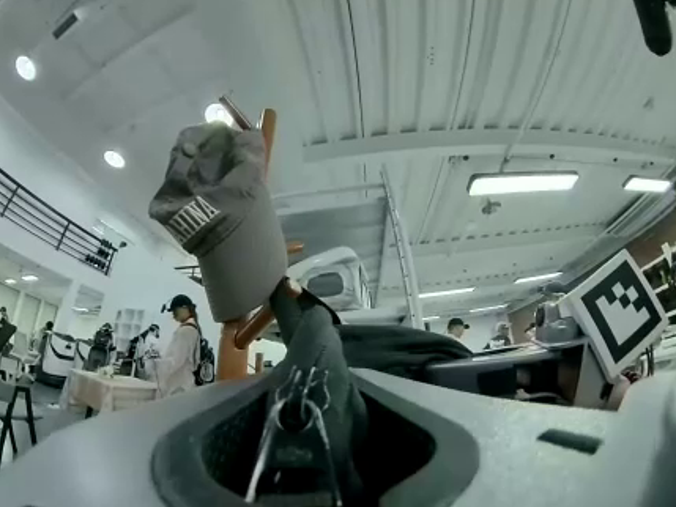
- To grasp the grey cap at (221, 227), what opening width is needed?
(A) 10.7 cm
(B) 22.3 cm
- (A)
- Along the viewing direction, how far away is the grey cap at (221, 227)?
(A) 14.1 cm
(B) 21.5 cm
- (B)
